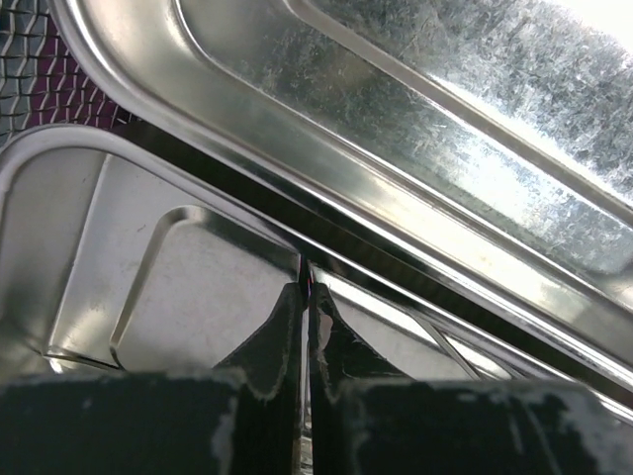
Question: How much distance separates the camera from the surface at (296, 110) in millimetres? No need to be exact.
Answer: Around 134 millimeters.

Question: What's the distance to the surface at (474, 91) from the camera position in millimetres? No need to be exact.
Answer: Around 126 millimeters.

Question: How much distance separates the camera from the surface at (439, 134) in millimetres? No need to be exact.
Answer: Around 133 millimeters.

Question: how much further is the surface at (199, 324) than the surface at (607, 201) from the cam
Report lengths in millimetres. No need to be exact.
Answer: Around 40 millimeters.

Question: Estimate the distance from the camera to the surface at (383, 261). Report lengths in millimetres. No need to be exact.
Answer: Around 105 millimeters.

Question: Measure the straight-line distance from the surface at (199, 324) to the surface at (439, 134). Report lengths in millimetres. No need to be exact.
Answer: Around 118 millimeters.

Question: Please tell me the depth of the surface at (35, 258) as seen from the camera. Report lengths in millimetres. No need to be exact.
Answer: Around 142 millimeters.

